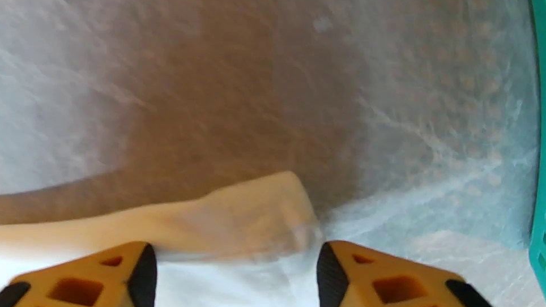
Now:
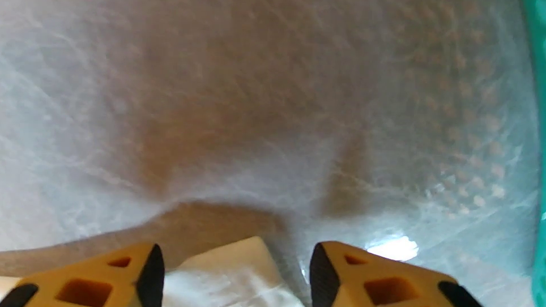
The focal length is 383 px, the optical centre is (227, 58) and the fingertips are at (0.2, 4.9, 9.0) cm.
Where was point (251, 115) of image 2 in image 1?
[282, 33]
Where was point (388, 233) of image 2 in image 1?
[402, 175]
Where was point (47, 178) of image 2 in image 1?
[47, 97]
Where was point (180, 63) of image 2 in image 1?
out of view
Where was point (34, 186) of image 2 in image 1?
[30, 107]
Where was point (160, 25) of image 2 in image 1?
out of view
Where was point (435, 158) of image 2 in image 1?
[448, 98]
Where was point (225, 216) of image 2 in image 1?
[242, 144]
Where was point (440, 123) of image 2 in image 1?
[452, 63]
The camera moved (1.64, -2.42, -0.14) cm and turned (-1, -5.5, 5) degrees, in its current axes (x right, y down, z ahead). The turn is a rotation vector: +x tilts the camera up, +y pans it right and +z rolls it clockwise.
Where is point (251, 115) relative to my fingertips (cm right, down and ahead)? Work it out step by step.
In image 1: (282, 33)
Lens distortion: small
With the camera's turn undone = (282, 33) rotated by (1, 5.5, -5) degrees = (317, 19)
Parallax in y = 19 − 115 = -96 px
Pixels from centre = 19 − 58 = -39 px
Depth = (focal length × move down − pixels from centre × move ahead) / parallax = (383 × (-2.42) − (-39) × (-0.14)) / (-96) = (-926.86 − 5.46) / (-96) = -932.32 / (-96) = 9.7 cm
Right of the camera = (x − centre x) × depth / focal length = (251 − 227) × 9.7 / 383 = 0.6 cm
Down from the camera = (y − centre y) × depth / focal length = (115 − 58) × 9.7 / 383 = 1.4 cm
From the fingertips = (right, down, depth) − fingertips = (0.6, 1.4, 9.7) − (0.2, 4.9, 9.0) = (0.4, -3.5, 0.7) cm
Would the fingertips close on that exact spot? no
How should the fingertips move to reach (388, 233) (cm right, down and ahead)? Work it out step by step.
In image 1: (402, 175)
Lens distortion: too large to triangulate
Depth by eye ≈ 9.7 cm
Right of the camera ≈ 4.8 cm
Down from the camera ≈ 5.2 cm
From the fingertips = (right, down, depth) − fingertips = (4.8, 5.2, 9.7) − (0.2, 4.9, 9.0) = (4.6, 0.3, 0.7) cm
Would the fingertips close on that exact spot? maybe
